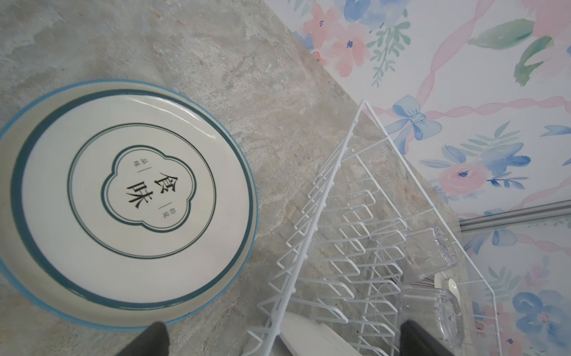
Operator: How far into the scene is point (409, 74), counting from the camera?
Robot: 515 millimeters
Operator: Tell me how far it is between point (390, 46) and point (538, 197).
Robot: 656 millimeters
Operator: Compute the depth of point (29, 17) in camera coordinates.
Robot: 214 millimeters
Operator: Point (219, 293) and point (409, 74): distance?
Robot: 532 millimeters
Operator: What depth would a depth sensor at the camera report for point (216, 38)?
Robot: 346 millimeters
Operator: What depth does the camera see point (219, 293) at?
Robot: 216 millimeters
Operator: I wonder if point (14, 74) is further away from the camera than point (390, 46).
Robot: nope
